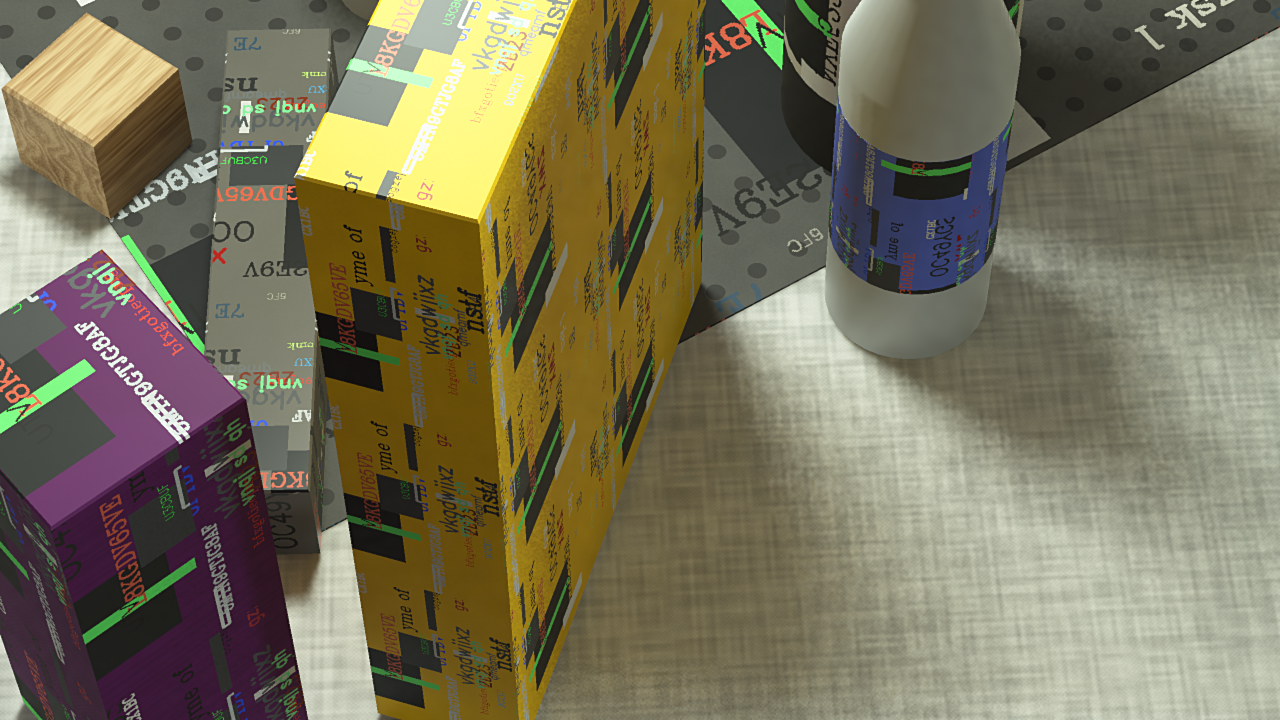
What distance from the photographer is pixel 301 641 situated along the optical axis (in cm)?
108.8

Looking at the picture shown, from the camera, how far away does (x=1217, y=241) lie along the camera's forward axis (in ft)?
3.88

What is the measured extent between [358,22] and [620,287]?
0.881 feet

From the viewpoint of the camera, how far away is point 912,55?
102.7 cm

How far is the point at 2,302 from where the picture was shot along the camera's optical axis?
117.1cm

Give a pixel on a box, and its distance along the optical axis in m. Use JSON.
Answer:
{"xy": [272, 267], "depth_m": 1.127}

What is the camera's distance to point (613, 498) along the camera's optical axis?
1108mm

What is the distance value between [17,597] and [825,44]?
36.2 cm

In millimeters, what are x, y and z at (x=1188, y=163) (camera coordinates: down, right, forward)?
(-75, 209, 1205)

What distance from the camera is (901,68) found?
1.03 m

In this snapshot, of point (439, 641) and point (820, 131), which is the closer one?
point (439, 641)

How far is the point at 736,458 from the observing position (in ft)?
3.71

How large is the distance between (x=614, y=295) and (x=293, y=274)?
0.16m

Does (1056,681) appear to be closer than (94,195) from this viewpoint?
Yes

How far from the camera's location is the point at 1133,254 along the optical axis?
118.0cm

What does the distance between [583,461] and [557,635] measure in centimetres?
6.8

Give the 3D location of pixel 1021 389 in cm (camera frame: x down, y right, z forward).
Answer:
(1.1, 13.8, 114.6)

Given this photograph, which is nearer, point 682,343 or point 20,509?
point 20,509
